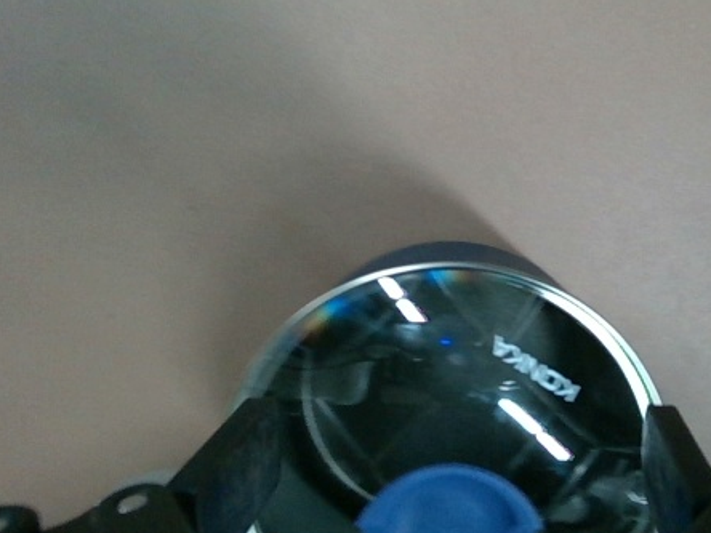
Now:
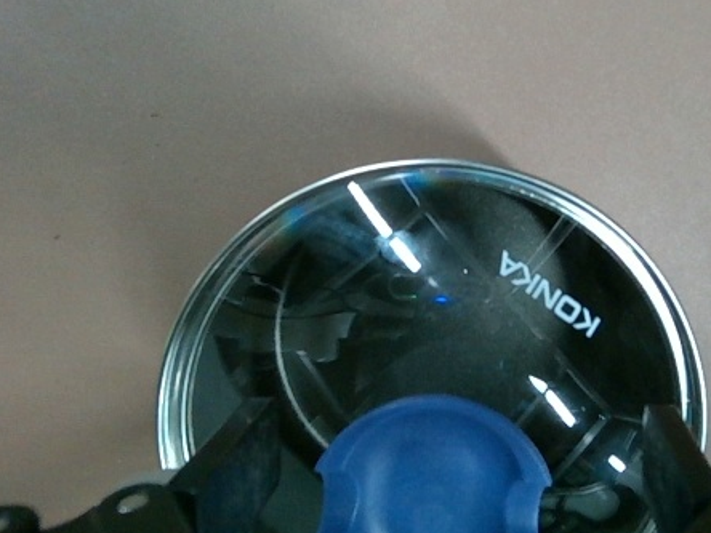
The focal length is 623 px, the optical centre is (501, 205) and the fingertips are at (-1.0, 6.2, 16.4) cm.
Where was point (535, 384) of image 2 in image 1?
[527, 433]
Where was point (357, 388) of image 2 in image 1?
[378, 438]
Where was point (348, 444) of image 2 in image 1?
[382, 505]
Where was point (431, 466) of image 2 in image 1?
[446, 518]
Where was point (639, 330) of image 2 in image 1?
[612, 394]
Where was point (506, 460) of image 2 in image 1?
[504, 510]
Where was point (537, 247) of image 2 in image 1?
[525, 328]
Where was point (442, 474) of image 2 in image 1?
[454, 523]
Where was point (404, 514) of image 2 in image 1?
out of view
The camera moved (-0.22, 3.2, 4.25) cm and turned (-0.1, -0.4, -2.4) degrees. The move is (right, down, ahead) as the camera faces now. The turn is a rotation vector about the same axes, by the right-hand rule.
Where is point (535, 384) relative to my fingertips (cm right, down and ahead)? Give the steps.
Match in image 1: (527, 433)
Lens distortion: small
With the camera's turn undone = (527, 433) rotated by (0.1, 0.4, 2.4) degrees = (522, 433)
Disparity in y = 433 - 384 = 49 px
Pixels from centre = 433 - 205 = 228 px
Depth = (focal length · move down - pixels from centre · move ahead) / disparity = (623 · 3.2 - 228 · 4.25) / 49 = (1993.6 - 969) / 49 = 1024.6 / 49 = 20.9 cm
Right of the camera = (x - centre x) · depth / focal length = (535 - 501) · 20.9 / 623 = 1.1 cm
Down from the camera = (y - centre y) · depth / focal length = (384 - 205) · 20.9 / 623 = 6.0 cm
From the fingertips = (right, down, depth) - fingertips = (1.1, 6.0, 20.9) - (-1.0, 6.2, 16.4) = (2.1, -0.2, 4.5) cm
Between the fingers? no
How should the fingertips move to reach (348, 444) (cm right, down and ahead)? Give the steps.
Match in image 1: (382, 505)
Lens distortion: small
With the camera's turn undone = (382, 505) rotated by (0.1, 0.4, 2.4) degrees = (374, 498)
Disparity in y = 498 - 444 = 54 px
Pixels from centre = 498 - 205 = 293 px
Depth = (focal length · move down - pixels from centre · move ahead) / disparity = (623 · 3.2 - 293 · 4.25) / 54 = (1993.6 - 1245.25) / 54 = 748.35 / 54 = 13.9 cm
Right of the camera = (x - centre x) · depth / focal length = (348 - 501) · 13.9 / 623 = -3.4 cm
Down from the camera = (y - centre y) · depth / focal length = (444 - 205) · 13.9 / 623 = 5.3 cm
From the fingertips = (right, down, depth) - fingertips = (-3.4, 5.3, 13.9) - (-1.0, 6.2, 16.4) = (-2.4, -0.9, -2.5) cm
Between the fingers? maybe
